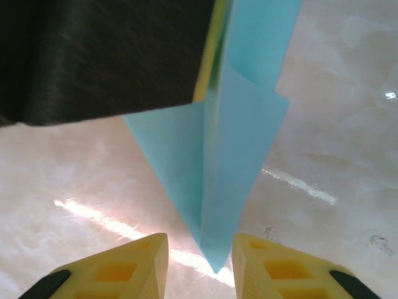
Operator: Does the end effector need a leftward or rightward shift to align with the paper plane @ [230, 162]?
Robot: right
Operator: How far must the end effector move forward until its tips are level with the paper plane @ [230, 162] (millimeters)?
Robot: 37 mm
